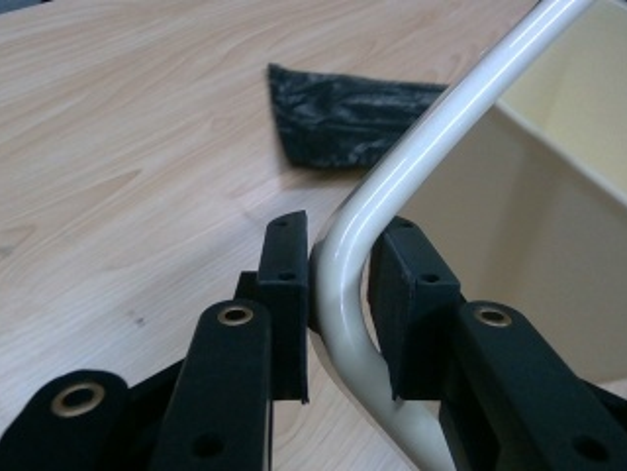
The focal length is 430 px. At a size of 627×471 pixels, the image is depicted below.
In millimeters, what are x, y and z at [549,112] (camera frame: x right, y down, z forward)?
(158, -82, 288)

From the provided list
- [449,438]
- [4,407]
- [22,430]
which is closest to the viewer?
[22,430]

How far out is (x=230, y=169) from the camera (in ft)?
0.988

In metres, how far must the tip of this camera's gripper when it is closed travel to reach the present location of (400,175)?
0.030

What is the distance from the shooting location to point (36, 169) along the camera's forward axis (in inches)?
10.49

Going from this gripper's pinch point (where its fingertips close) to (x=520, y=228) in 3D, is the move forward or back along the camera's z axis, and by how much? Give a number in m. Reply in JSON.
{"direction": "forward", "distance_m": 0.074}

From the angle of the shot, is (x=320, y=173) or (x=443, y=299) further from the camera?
(x=320, y=173)

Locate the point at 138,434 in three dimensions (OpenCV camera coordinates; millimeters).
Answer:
(-27, 30, 63)

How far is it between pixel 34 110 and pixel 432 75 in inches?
13.46

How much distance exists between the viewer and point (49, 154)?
275 mm

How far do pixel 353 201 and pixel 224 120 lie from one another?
9.99 inches

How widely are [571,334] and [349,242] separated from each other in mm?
161

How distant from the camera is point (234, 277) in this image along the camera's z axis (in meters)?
0.258

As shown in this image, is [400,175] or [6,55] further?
[6,55]

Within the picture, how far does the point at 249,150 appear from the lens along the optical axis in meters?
0.315

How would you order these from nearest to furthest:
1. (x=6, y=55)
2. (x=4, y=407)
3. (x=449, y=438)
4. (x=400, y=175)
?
(x=449, y=438) < (x=400, y=175) < (x=4, y=407) < (x=6, y=55)

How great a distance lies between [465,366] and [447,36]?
473 mm

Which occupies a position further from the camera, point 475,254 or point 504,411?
point 475,254

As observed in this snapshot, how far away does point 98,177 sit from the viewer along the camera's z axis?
0.898 feet

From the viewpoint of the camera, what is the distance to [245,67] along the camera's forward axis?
14.30 inches

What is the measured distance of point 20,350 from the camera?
0.210 m

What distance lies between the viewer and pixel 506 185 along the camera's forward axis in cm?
18.1

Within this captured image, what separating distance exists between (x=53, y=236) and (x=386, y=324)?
0.231 meters

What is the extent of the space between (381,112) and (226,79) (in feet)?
0.439

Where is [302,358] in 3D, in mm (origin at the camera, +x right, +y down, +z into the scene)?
(-2, 23, 81)

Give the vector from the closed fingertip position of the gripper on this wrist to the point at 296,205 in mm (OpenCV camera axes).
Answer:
(-18, -29, 184)

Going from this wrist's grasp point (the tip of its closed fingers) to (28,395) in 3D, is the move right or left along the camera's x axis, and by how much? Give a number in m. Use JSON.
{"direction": "left", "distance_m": 0.145}
